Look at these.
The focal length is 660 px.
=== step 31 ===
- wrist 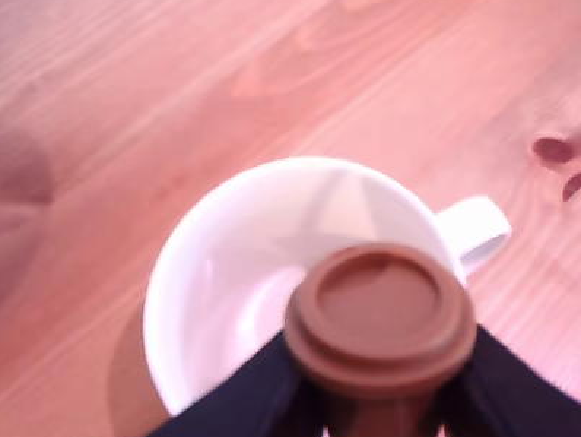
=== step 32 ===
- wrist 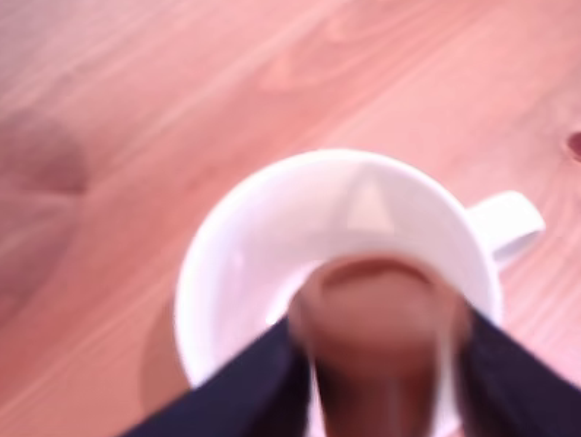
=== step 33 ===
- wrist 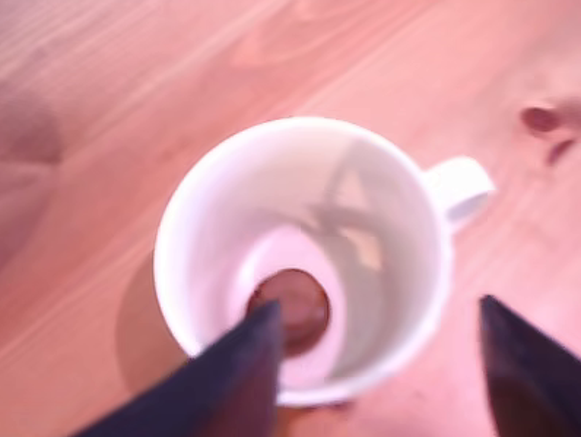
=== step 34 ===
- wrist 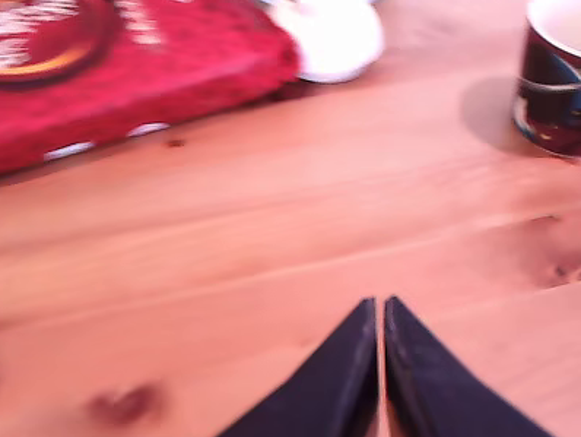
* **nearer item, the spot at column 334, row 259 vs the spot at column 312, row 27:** spot at column 334, row 259
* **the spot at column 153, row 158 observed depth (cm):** 41
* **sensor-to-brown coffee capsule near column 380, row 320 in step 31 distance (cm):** 10
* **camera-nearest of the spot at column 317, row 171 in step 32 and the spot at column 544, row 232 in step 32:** spot at column 317, row 171 in step 32
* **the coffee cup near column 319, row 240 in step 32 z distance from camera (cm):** 21
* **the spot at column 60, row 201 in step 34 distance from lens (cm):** 39
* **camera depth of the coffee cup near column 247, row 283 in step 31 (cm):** 23
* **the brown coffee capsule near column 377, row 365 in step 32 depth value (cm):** 10
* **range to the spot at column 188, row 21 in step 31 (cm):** 29
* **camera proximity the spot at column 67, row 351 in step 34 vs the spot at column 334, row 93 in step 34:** spot at column 67, row 351 in step 34
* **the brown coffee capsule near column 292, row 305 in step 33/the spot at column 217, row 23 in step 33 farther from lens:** spot at column 217, row 23 in step 33
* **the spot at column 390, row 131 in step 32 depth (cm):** 27
